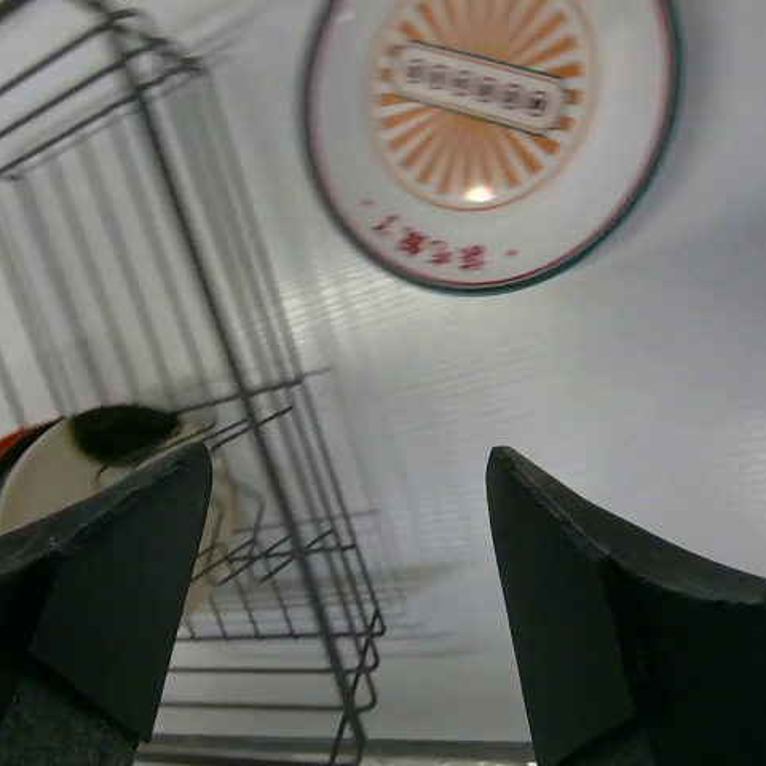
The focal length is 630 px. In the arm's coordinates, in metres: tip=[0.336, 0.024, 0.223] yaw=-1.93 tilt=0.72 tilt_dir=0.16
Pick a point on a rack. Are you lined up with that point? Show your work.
Rack: pixel (74, 264)
Spot straight below the gripper: (518, 321)
Offset right in the image ≈ -0.309 m
Offset up in the image ≈ 0.022 m
Image right, in the arm's axes = (cos(yaw), sin(yaw)) = (cos(-1.93), sin(-1.93)) = (-0.352, -0.936)
Image up, in the arm's axes = (-sin(yaw), cos(yaw)) = (0.936, -0.352)
Move = offset right × image right + offset up × image up = -0.309 × (-0.352, -0.936) + 0.022 × (0.936, -0.352) = (0.129, 0.281) m
New position = tip + move = (0.336, 0.024) + (0.129, 0.281) = (0.465, 0.305) m
Length of the move = √(0.129² + 0.281²) = 0.309 m
Lined up (within 0.02 m)? 0.309 ≥ 0.02, so no
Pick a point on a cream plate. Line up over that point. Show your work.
Cream plate: pixel (485, 134)
Spot straight below the gripper: (518, 321)
Offset right in the image ≈ -0.019 m
Offset up in the image ≈ 0.093 m
Image right, in the arm's axes = (cos(yaw), sin(yaw)) = (cos(-1.93), sin(-1.93)) = (-0.352, -0.936)
Image up, in the arm's axes = (-sin(yaw), cos(yaw)) = (0.936, -0.352)
Move = offset right × image right + offset up × image up = -0.019 × (-0.352, -0.936) + 0.093 × (0.936, -0.352) = (0.094, -0.015) m
New position = tip + move = (0.336, 0.024) + (0.094, -0.015) = (0.430, 0.009) m
Length of the move = √(0.094² + (-0.015)²) = 0.095 m
Lined up already (within 0.02 m)? 0.095 ≥ 0.02, so no
